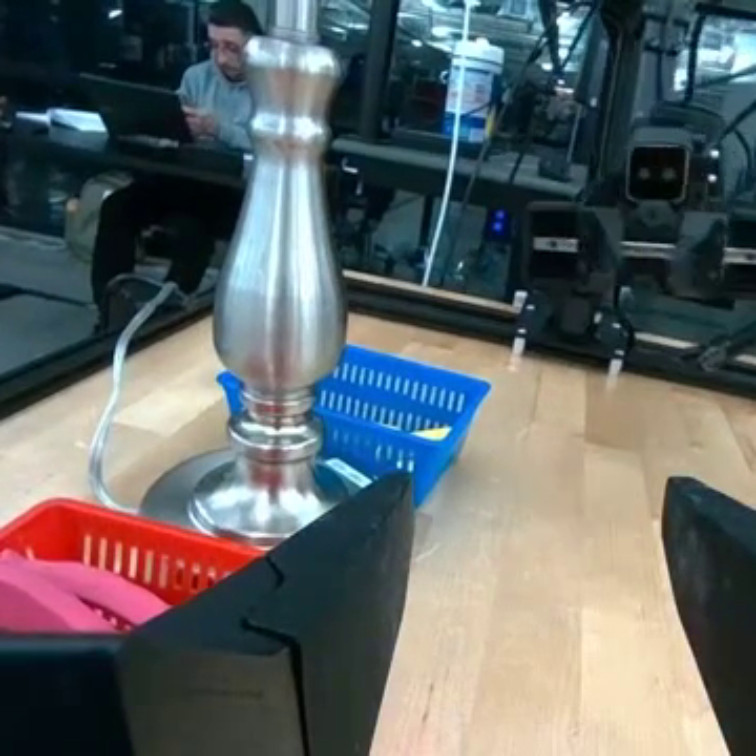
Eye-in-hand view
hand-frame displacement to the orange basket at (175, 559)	Left by 13.3 centimetres, down by 10.7 centimetres, forward by 14.0 centimetres.
